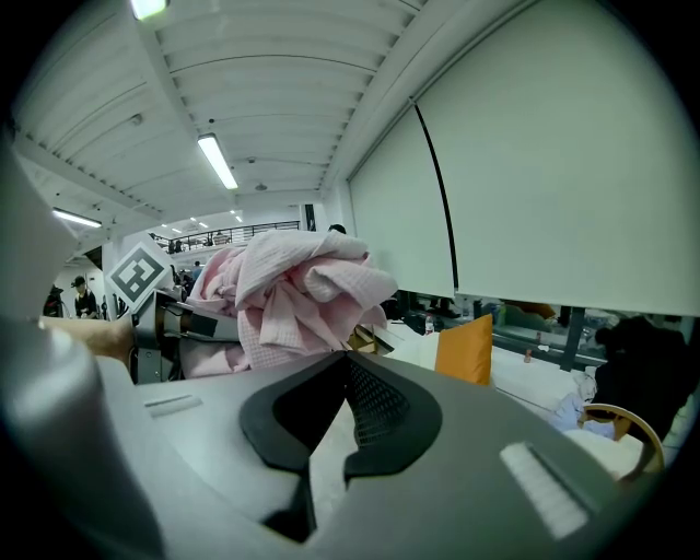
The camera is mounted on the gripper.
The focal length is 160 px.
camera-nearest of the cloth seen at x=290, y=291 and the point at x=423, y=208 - the cloth seen at x=290, y=291
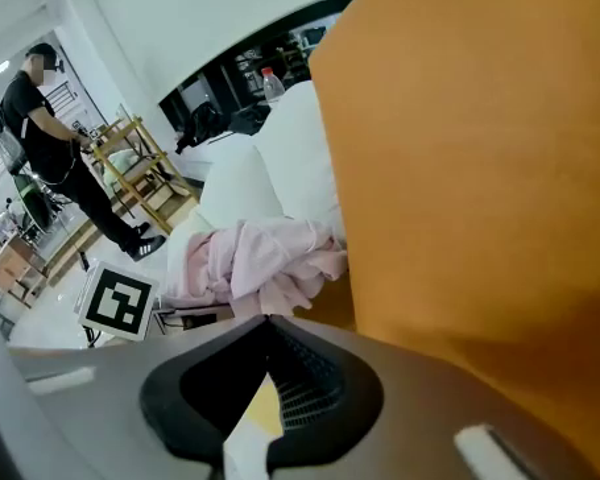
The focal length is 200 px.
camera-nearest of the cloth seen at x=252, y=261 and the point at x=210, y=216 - the cloth seen at x=252, y=261
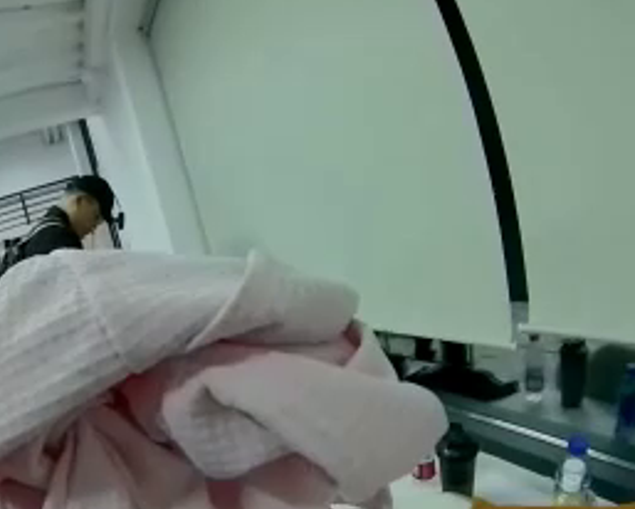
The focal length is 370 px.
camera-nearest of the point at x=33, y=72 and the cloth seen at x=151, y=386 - the cloth seen at x=151, y=386
